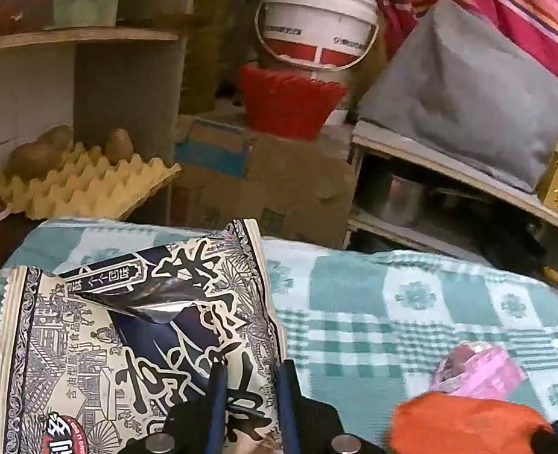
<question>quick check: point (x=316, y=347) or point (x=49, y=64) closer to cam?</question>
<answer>point (x=316, y=347)</answer>
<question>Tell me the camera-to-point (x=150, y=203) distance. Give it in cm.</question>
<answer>75.3</answer>
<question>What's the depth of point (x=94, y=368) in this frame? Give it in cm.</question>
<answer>9.9</answer>
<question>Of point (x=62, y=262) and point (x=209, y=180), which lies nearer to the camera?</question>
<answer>point (x=62, y=262)</answer>
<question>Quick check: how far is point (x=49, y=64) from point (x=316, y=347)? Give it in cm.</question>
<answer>72.3</answer>
